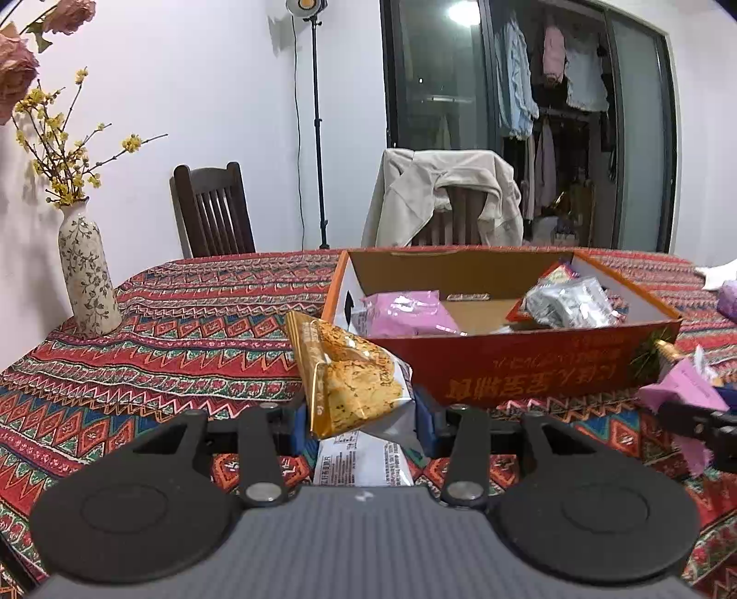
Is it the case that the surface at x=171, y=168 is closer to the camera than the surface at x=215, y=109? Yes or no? yes
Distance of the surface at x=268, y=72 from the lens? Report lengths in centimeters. ~131.2 cm
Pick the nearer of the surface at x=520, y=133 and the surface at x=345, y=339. the surface at x=345, y=339
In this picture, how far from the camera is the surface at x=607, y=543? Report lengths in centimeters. ~3.5 cm
